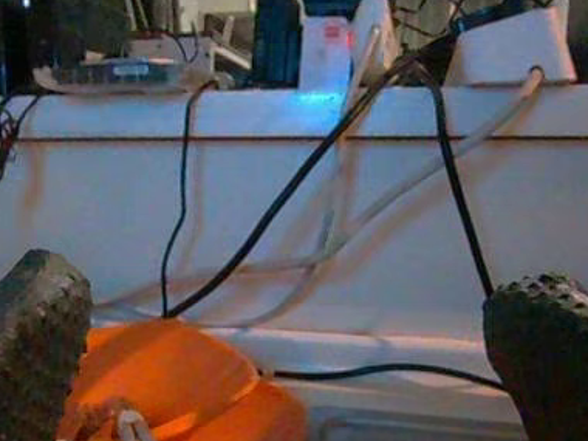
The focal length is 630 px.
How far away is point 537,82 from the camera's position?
0.426m

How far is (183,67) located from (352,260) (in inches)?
7.80

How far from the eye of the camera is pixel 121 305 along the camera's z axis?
1.734ft

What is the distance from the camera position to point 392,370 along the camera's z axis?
50.4 cm

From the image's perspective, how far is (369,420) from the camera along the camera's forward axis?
44.5 cm

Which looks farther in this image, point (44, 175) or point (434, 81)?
point (44, 175)

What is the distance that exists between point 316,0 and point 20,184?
0.304m

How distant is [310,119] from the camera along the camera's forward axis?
47.7 cm

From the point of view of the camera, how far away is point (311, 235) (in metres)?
0.496

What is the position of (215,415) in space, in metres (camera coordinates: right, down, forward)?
(-0.043, 0.106, 0.332)

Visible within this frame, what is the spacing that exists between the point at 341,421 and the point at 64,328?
383mm

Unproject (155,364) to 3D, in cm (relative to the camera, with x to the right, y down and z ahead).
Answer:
(-10.2, 10.5, 44.3)

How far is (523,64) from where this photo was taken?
17.06 inches

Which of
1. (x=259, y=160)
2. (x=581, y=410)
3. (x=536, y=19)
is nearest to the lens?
(x=581, y=410)

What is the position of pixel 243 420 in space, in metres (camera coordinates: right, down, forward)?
(-0.035, 0.138, 0.420)

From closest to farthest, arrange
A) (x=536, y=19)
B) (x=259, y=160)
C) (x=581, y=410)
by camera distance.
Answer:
(x=581, y=410), (x=536, y=19), (x=259, y=160)

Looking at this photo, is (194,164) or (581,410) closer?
(581,410)

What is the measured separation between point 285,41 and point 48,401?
50.3 cm

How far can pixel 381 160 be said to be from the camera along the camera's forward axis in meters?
0.482

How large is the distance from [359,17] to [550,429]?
0.445m

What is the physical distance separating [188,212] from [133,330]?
11.0cm

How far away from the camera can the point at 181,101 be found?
0.491 meters

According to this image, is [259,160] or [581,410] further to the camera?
[259,160]
